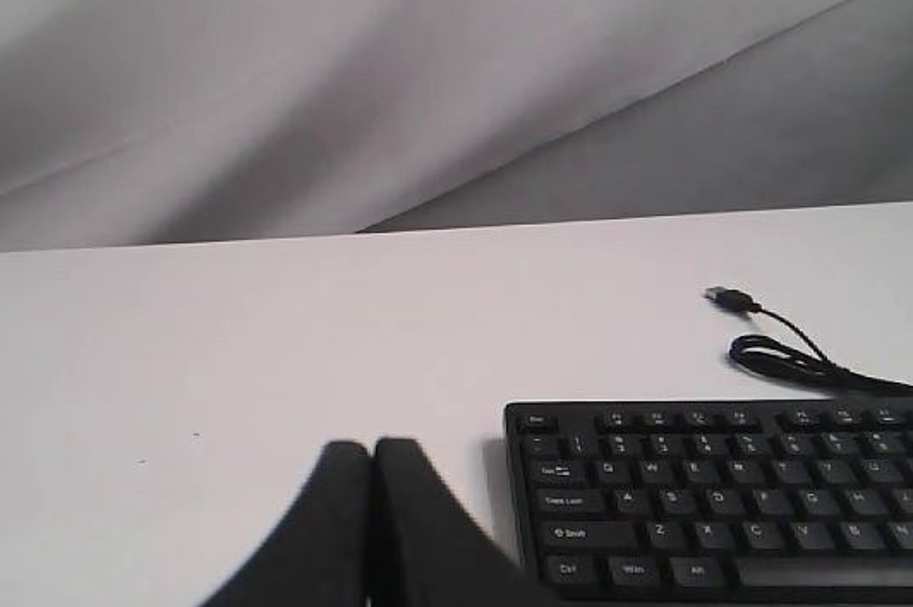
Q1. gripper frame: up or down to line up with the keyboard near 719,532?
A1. down

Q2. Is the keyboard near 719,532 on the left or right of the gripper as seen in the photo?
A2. right

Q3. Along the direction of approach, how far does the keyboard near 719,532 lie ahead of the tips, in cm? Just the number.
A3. 18.9

